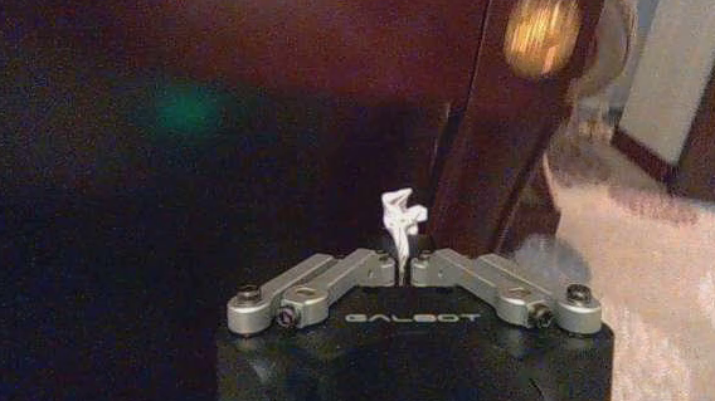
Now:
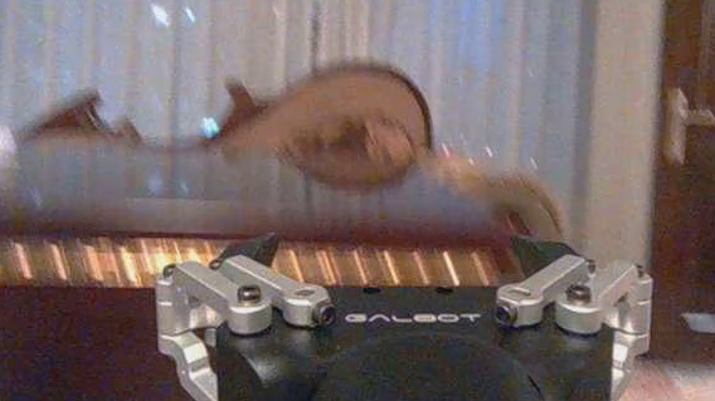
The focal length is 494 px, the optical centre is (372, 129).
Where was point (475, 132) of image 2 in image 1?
out of view
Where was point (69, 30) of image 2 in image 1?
out of view
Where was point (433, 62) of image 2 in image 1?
out of view
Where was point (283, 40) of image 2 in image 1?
out of view
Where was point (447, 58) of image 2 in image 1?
out of view
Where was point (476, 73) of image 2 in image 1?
out of view
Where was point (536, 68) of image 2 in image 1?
out of view
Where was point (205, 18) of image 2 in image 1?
out of view
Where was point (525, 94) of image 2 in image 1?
out of view
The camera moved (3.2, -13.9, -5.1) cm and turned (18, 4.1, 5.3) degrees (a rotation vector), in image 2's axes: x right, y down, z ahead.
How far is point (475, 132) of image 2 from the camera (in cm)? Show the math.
In image 1: out of view, so can't triangulate
Estimated depth ≈ 268.8 cm
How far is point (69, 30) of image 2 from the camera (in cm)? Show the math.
In image 1: out of view, so can't triangulate
Estimated depth ≈ 246.2 cm
